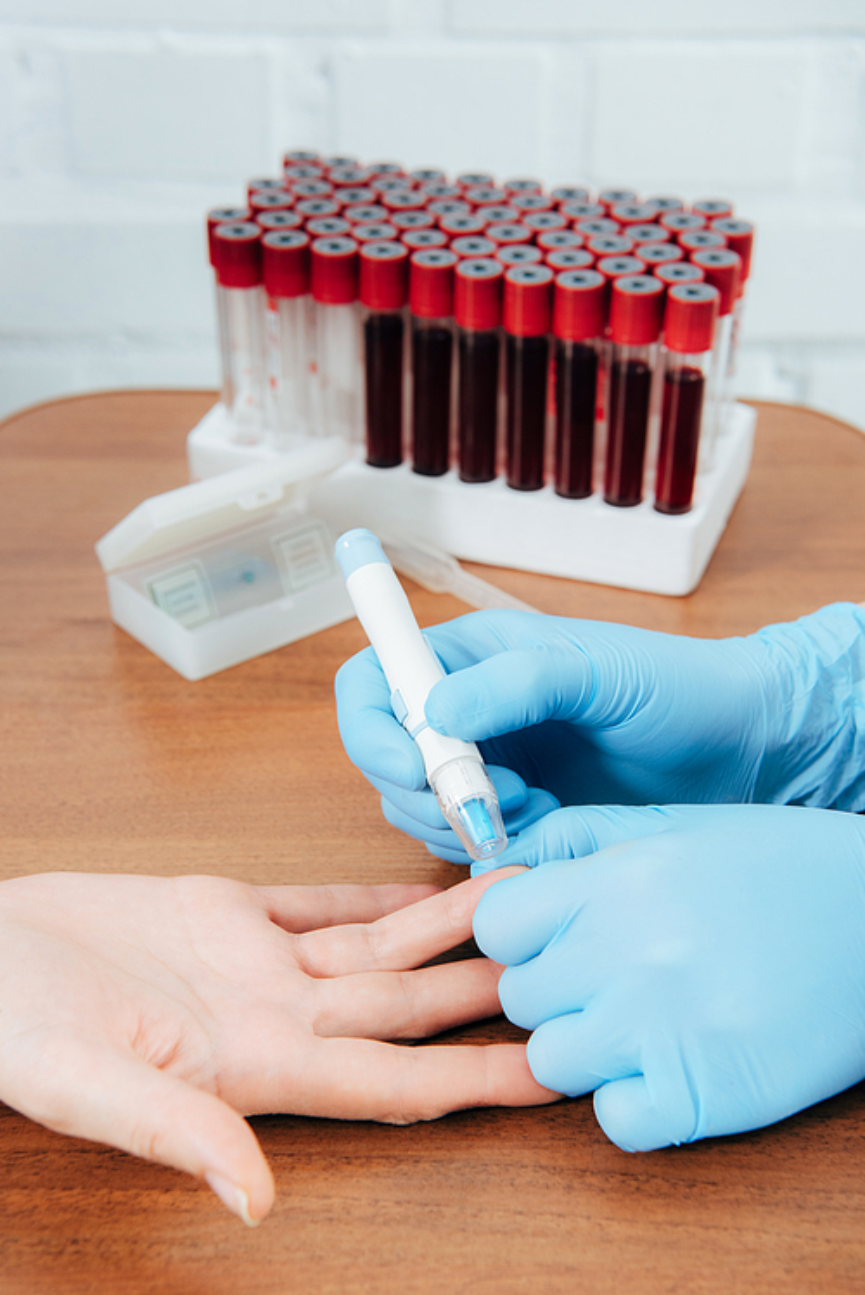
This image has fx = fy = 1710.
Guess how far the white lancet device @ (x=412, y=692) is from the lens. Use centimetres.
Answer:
50.5 cm
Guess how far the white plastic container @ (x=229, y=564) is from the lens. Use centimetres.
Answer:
63.3 cm
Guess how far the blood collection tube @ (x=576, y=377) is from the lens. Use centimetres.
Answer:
62.2 cm
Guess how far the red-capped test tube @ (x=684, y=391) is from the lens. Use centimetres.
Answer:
61.2 cm
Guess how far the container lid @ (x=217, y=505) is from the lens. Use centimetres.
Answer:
60.9 cm
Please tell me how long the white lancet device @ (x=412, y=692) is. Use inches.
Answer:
4.1 in
